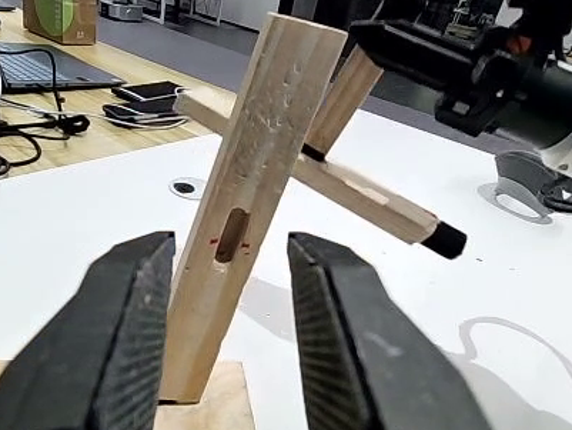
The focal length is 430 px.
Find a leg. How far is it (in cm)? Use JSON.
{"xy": [297, 52], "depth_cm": 19.5}
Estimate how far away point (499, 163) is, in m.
0.62
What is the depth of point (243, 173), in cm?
21.2
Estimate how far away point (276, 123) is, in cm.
20.5
